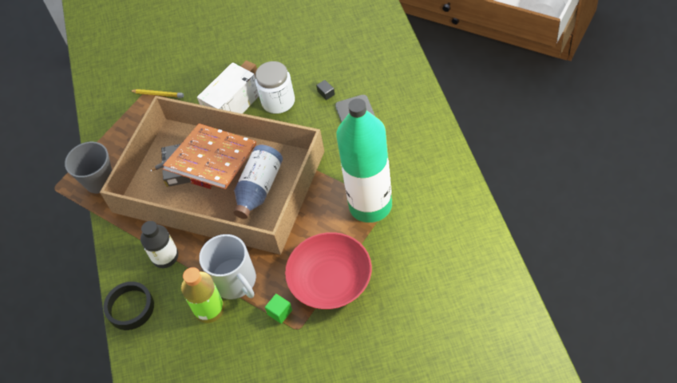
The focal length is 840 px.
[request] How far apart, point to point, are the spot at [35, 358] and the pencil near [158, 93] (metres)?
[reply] 1.09 meters
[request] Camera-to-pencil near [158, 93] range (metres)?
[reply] 1.91 meters
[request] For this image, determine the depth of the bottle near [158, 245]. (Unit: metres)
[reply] 1.60 meters
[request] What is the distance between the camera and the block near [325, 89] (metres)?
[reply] 1.85 meters
